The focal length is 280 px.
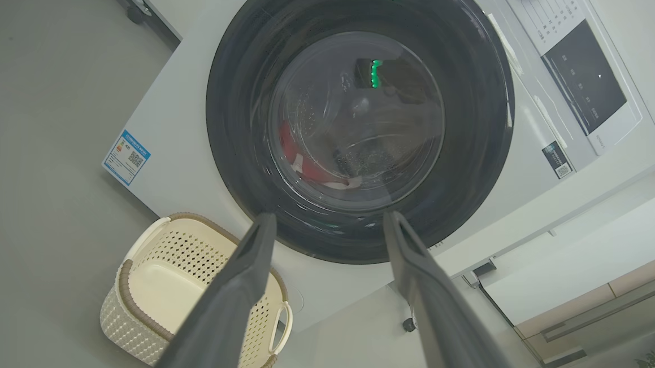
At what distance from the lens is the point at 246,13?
1.201 feet

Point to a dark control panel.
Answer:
[584,75]

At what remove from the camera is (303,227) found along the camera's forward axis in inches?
19.14

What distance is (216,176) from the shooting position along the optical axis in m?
0.48

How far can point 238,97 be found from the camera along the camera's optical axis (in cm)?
41.9

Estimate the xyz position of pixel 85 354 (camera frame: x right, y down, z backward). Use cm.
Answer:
(-34.4, 24.3, -36.4)

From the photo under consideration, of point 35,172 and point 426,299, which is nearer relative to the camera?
point 426,299

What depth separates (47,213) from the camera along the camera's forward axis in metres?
0.44

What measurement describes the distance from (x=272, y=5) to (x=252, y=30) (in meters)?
0.04

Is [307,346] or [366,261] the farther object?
[307,346]

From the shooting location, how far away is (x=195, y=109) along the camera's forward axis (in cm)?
44.1

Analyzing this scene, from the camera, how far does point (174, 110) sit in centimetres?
44.4

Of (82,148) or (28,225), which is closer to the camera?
(28,225)

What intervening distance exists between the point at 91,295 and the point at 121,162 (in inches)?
8.89

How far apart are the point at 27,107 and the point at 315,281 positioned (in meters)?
0.68

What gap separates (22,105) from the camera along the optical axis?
509mm

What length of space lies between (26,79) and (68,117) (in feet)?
0.37

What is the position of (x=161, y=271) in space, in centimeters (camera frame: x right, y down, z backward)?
(-31.0, 16.4, -50.2)
